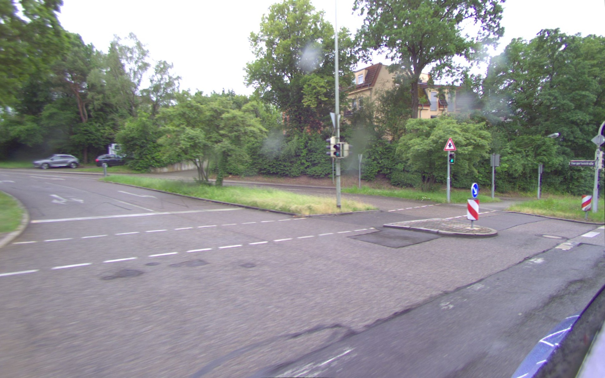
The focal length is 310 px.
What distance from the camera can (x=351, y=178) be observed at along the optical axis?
103 ft

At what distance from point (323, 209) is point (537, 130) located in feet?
120

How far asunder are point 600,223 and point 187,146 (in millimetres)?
19378

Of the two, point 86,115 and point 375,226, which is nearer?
point 375,226

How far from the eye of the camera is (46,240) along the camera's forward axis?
6.85 m

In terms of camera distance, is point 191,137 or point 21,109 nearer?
point 191,137

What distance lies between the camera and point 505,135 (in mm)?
32690

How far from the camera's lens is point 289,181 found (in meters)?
31.6

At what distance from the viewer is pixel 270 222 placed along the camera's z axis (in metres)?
9.89

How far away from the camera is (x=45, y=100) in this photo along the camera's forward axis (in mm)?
41143

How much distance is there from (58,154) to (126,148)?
10.6 metres

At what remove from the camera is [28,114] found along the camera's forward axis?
43151 mm

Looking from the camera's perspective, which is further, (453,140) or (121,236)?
(453,140)

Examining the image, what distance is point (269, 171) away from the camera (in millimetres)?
32742

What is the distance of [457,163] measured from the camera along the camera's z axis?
63.8 feet

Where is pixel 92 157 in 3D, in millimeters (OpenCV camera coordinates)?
(-29265, -3731, 44400)

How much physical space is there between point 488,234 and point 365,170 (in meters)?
22.4

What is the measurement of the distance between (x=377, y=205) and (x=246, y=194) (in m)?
6.58

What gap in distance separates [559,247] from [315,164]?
2537 cm

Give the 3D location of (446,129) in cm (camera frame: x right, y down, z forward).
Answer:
(896, -324, 1896)

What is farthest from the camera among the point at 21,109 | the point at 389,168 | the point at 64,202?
the point at 21,109

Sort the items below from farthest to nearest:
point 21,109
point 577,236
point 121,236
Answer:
1. point 21,109
2. point 577,236
3. point 121,236

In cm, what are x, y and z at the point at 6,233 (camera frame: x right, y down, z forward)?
(-658, 106, 706)
